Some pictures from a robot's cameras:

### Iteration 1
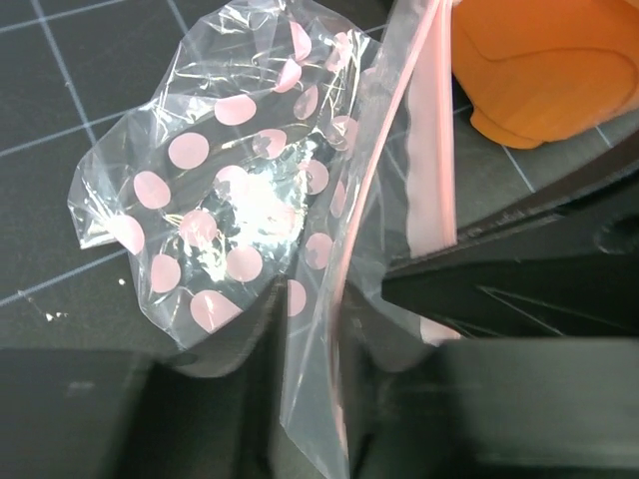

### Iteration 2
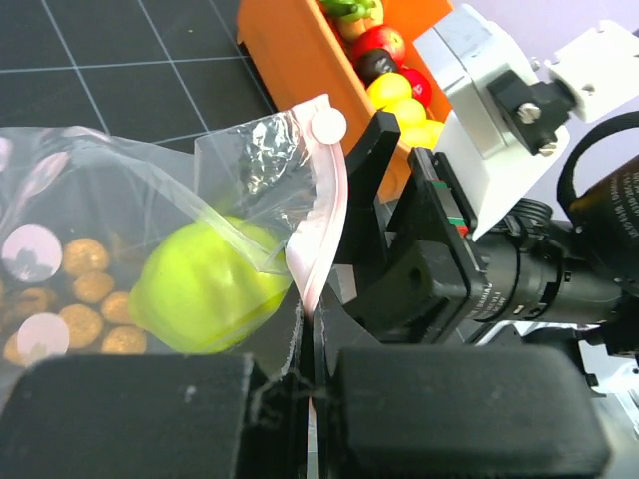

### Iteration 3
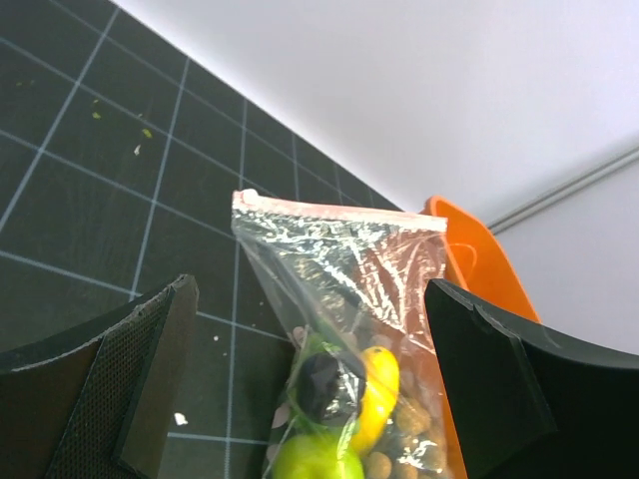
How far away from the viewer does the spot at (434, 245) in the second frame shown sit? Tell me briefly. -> It's about 13.7 cm away.
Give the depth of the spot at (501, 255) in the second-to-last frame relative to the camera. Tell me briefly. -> Roughly 18.0 cm.
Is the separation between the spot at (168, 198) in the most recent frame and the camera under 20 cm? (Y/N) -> N
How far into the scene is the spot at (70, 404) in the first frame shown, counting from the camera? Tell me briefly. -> It's about 3.1 cm away.
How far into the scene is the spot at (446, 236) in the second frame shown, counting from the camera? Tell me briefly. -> Estimated at 14.2 cm.
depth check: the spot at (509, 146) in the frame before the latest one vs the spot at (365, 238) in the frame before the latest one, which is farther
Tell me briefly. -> The spot at (365, 238) in the frame before the latest one lies farther out.
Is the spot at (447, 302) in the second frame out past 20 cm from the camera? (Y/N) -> N
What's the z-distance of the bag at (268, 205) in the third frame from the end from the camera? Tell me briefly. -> About 30.1 cm.
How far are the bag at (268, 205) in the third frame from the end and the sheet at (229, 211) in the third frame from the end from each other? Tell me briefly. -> Just about 3.0 cm.
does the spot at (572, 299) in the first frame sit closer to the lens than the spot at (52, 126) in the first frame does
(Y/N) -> Y
